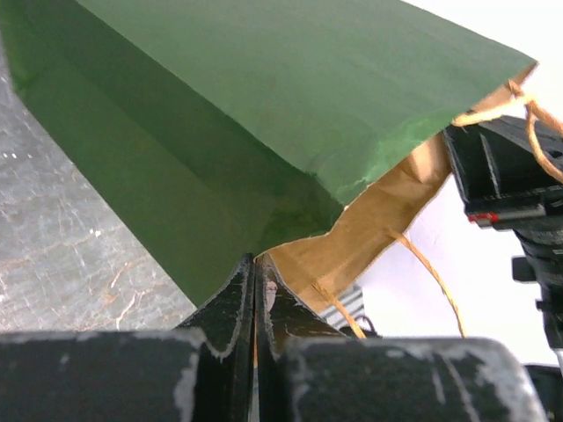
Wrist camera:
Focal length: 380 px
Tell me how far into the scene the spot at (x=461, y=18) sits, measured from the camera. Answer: Estimated at 32 inches.
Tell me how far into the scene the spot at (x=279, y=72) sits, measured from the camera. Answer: Estimated at 6 inches.
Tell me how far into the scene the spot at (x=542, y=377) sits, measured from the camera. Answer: Estimated at 21 inches.
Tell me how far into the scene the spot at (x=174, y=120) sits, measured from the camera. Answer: Estimated at 6 inches.
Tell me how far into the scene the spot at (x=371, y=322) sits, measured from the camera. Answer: Estimated at 38 inches.
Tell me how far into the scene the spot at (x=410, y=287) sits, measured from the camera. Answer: Estimated at 35 inches.
